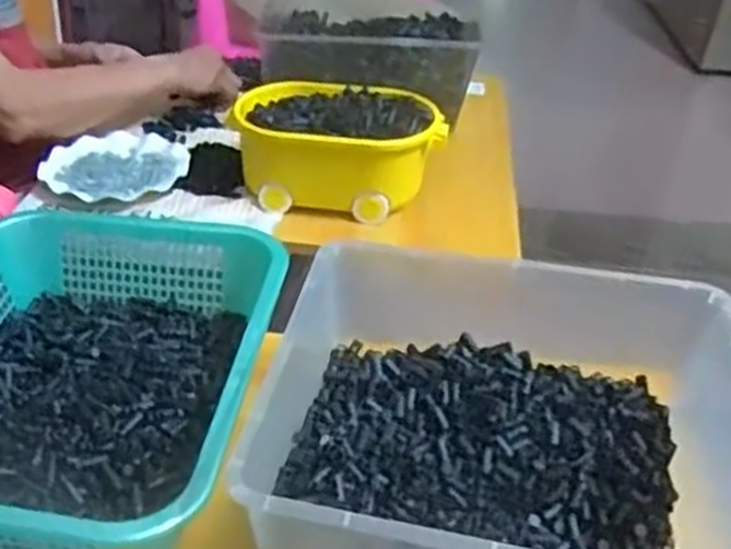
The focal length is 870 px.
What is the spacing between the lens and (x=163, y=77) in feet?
3.86

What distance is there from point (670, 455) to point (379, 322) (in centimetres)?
23.4

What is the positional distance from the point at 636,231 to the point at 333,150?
1.58m

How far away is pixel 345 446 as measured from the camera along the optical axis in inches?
23.83

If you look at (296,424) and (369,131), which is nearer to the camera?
(296,424)

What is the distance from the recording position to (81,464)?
595mm

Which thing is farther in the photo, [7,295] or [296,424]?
[7,295]

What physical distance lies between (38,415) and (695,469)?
0.48 meters

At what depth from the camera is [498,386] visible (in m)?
0.68

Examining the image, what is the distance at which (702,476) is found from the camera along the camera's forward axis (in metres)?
0.64

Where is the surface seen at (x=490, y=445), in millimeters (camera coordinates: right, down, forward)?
(87, 126, 653)

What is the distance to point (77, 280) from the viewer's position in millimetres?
833

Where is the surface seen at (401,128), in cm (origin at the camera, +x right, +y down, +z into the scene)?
(3.3, -16.1, 100.1)

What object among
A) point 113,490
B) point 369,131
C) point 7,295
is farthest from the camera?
point 369,131

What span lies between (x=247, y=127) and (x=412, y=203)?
0.22 metres

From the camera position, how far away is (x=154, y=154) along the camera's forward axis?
110.9 cm

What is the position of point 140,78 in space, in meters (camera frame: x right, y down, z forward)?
(-0.307, -0.265, 1.155)

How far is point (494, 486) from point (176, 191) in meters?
0.57

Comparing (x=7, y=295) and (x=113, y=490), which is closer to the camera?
(x=113, y=490)

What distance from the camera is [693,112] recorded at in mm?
2651

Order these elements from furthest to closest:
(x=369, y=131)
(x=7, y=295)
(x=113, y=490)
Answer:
(x=369, y=131) → (x=7, y=295) → (x=113, y=490)

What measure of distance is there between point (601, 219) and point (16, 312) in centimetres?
187.3

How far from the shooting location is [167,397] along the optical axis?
2.173 ft
